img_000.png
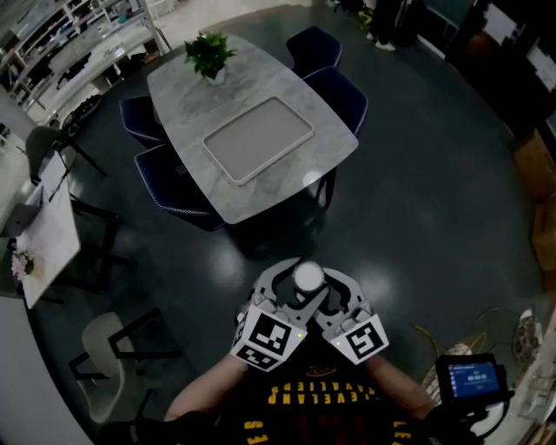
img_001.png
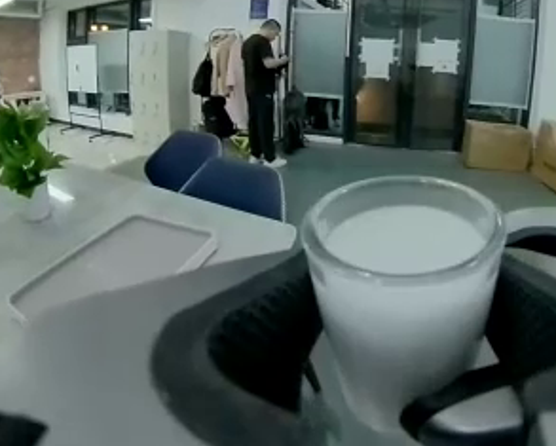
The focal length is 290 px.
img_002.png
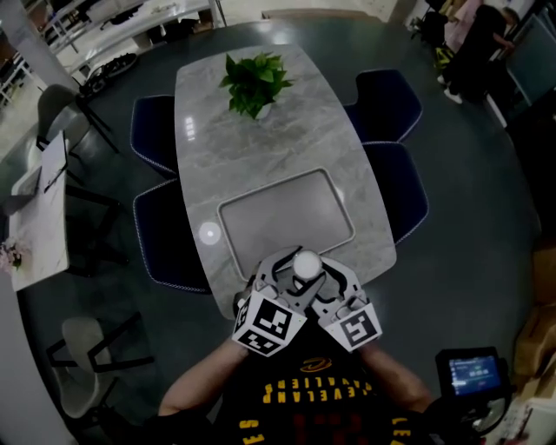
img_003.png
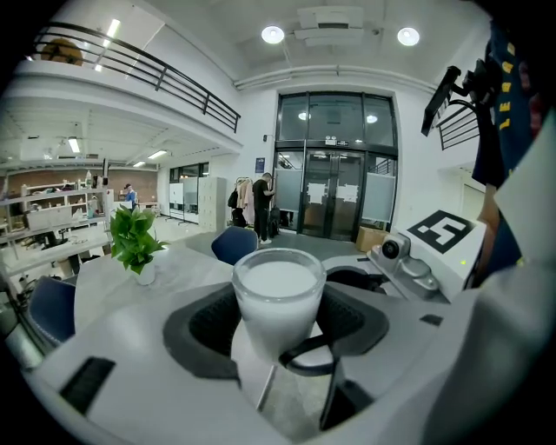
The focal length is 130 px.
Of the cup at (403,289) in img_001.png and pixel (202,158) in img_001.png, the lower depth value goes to the cup at (403,289) in img_001.png.
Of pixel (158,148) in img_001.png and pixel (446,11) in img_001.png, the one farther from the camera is pixel (446,11) in img_001.png.
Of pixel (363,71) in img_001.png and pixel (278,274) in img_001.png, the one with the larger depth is pixel (363,71) in img_001.png.
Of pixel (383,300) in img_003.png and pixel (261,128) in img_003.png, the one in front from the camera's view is pixel (383,300) in img_003.png.
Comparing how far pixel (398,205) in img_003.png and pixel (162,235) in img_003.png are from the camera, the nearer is pixel (398,205) in img_003.png.
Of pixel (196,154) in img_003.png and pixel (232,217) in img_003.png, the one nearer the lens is pixel (232,217) in img_003.png.
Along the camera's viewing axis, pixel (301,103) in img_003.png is 3.23 metres out.
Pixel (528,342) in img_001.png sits 0.07 metres from the camera.
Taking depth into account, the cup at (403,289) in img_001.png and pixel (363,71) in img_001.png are 3.90 metres apart.
